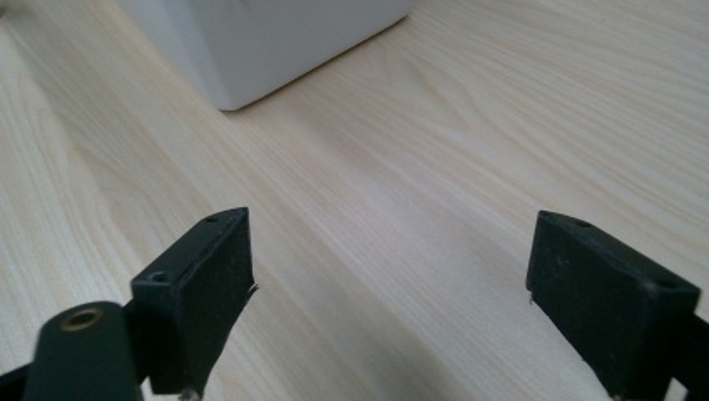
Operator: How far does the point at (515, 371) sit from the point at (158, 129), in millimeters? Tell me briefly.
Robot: About 215mm, straight-line.
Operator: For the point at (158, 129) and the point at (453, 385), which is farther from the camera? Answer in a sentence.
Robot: The more distant is the point at (158, 129).
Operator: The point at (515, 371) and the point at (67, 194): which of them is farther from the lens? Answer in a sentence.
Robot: The point at (67, 194) is the farther one.
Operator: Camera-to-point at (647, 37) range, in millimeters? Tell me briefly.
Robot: Roughly 243mm.
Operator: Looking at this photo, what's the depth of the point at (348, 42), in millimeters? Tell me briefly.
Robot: Estimated at 227mm.
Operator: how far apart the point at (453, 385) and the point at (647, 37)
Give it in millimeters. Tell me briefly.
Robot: ~264mm
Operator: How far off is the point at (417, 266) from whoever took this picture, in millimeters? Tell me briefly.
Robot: Maybe 164mm.
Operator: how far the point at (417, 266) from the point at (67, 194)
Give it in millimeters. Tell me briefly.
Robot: Best guess: 179mm.
